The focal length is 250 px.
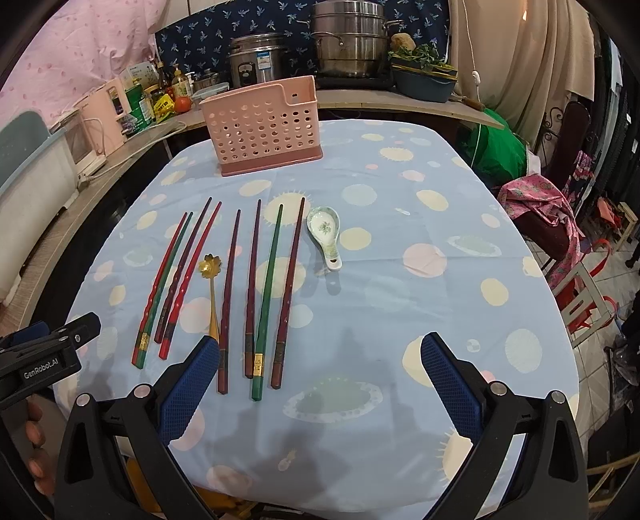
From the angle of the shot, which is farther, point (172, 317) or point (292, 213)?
point (292, 213)

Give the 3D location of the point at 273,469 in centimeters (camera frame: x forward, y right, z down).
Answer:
(13.7, -3.6, 14.8)

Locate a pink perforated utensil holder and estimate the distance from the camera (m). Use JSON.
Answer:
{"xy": [262, 126], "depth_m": 0.341}

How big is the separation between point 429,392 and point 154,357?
0.257m

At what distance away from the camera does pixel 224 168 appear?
0.393 m

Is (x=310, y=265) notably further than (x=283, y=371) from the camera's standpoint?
Yes

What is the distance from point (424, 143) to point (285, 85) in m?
0.302

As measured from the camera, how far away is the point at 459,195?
1.047ft

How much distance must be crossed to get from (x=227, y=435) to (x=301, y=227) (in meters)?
0.235

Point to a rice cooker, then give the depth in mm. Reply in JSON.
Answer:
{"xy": [260, 63], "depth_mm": 666}

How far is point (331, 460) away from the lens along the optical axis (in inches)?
5.53

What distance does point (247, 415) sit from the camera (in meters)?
0.165

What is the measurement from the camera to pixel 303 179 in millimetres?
358

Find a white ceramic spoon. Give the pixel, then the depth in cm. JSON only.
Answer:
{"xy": [325, 233], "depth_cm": 27.9}

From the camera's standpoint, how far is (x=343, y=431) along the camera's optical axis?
0.155 metres

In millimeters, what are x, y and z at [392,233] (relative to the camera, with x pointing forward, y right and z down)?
(273, 80, -40)

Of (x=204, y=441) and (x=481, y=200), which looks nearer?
(x=204, y=441)

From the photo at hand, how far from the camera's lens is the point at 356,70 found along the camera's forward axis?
0.649 m

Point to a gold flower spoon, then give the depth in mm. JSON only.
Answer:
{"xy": [211, 274], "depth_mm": 256}

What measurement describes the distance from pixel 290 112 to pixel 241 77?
2.190 ft

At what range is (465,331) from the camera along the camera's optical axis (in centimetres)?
19.3
